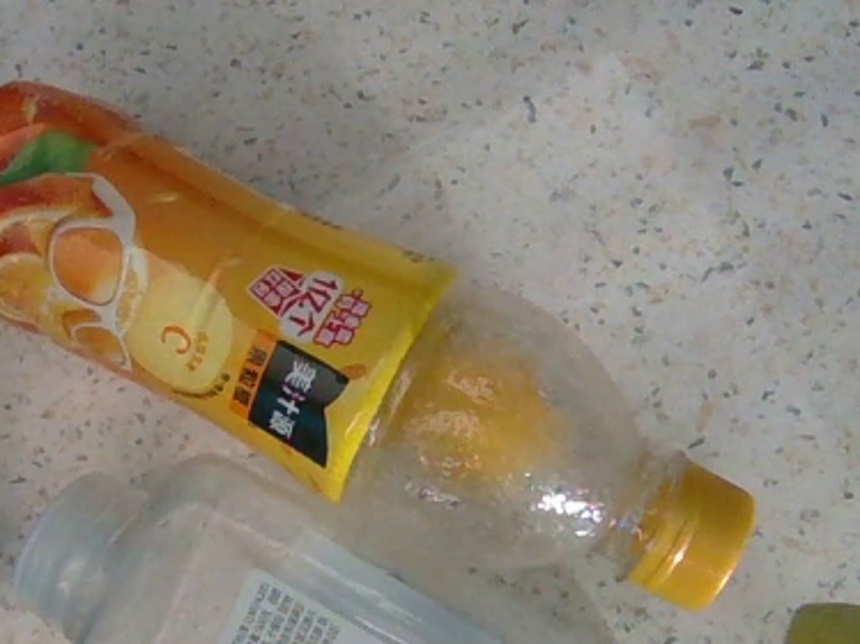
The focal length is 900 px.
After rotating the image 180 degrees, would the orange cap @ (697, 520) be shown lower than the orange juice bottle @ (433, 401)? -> No
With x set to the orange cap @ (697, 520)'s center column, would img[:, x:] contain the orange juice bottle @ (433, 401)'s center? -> No
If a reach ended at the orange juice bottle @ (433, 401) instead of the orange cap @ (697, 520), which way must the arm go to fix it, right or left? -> Right
